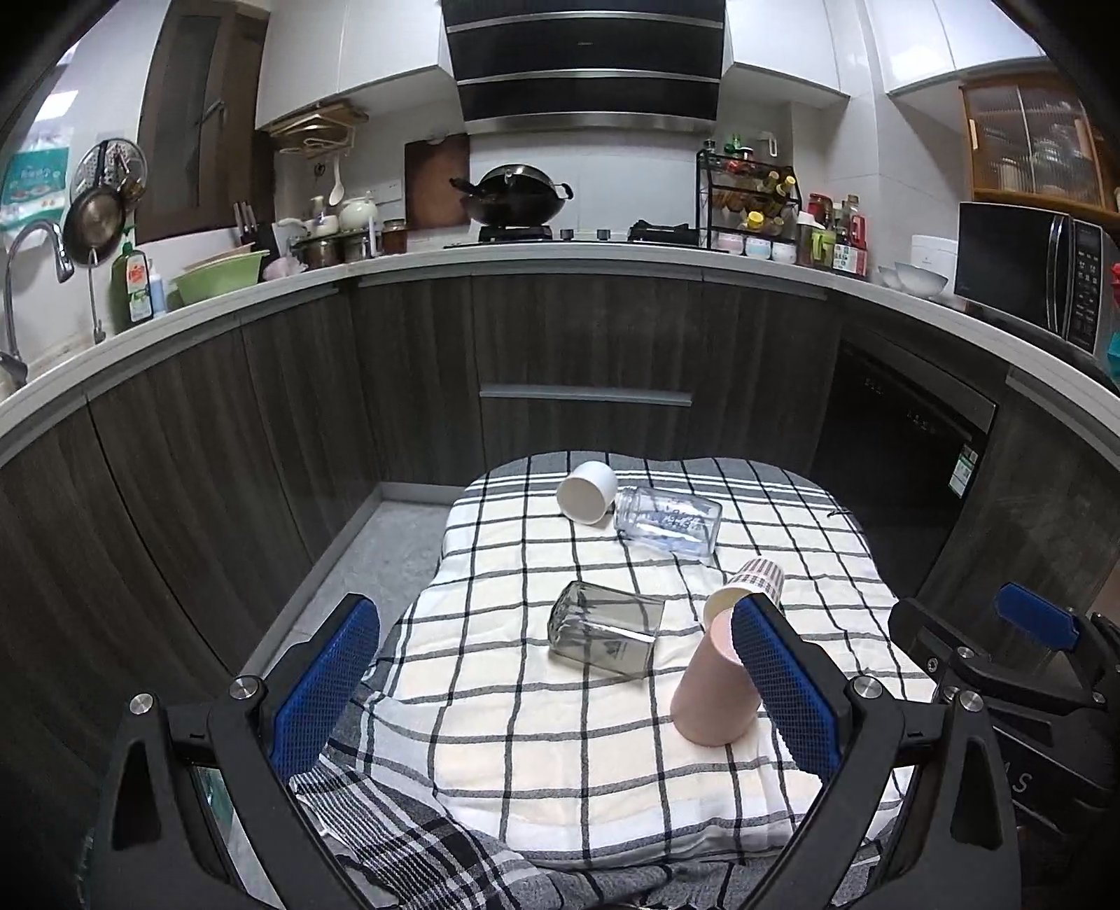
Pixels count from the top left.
- Would the pink cup at 717,699 need a longer hook than the white cup at 585,494 to pull it in to the camera?
- no
- Leaving out the nearer of the white cup at 585,494 and the pink cup at 717,699 to the camera, is the pink cup at 717,699 the one left?
- no
